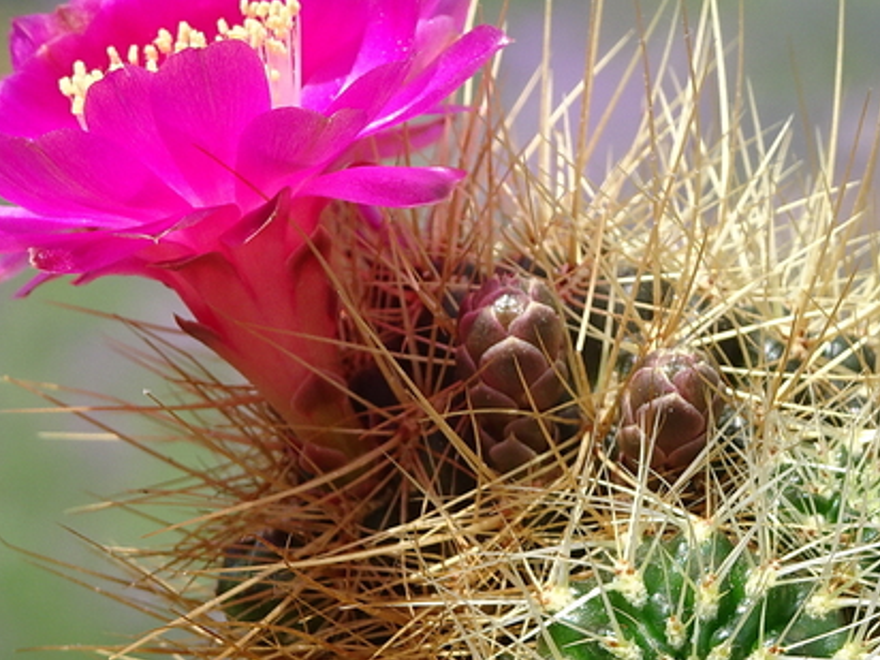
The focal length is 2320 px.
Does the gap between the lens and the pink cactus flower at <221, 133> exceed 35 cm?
no
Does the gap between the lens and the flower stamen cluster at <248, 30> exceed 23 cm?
no
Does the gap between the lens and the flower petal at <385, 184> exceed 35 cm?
no
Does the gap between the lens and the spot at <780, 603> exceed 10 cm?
yes
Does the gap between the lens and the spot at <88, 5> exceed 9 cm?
yes
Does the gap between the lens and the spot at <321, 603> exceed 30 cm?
no
